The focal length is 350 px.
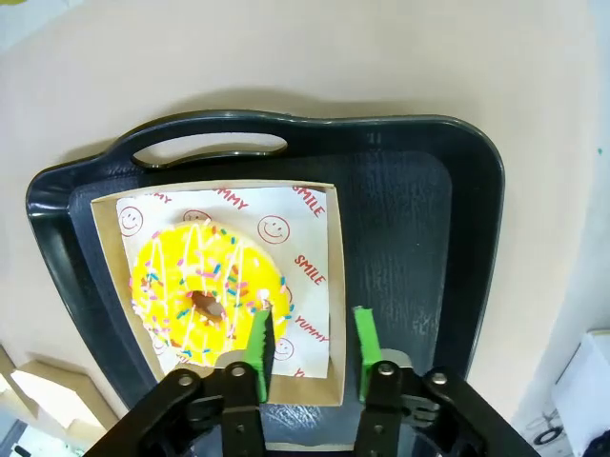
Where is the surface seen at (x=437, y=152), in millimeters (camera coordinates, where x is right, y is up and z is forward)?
(65, 41, 159)

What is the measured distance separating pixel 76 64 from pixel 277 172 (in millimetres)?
147

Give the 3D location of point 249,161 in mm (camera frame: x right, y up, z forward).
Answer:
(-30, 39, 177)

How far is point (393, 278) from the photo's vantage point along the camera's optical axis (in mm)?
196

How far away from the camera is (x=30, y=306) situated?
27.0cm

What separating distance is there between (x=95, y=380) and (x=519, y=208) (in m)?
0.42

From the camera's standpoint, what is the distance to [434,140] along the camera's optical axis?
15.1 cm

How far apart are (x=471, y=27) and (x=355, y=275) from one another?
151 millimetres

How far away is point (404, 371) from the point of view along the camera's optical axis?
10.2 centimetres

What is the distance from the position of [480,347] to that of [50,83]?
351 millimetres

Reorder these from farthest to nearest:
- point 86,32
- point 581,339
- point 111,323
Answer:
1. point 581,339
2. point 111,323
3. point 86,32

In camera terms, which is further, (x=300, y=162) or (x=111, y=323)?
(x=111, y=323)

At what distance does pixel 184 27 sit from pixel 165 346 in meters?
0.18

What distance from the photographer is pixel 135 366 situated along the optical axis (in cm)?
27.0

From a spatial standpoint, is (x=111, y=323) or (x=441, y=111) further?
(x=111, y=323)

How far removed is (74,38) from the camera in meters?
0.15

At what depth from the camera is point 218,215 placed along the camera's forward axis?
162 millimetres

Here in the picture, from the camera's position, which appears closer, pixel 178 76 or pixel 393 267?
pixel 178 76

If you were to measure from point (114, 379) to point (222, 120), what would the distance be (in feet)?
0.82

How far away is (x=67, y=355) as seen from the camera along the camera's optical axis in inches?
11.66

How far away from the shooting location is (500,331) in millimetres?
213

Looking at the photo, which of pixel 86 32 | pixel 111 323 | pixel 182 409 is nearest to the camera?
pixel 182 409

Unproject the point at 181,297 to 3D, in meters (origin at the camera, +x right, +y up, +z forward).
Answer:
(-0.066, -0.033, 0.173)
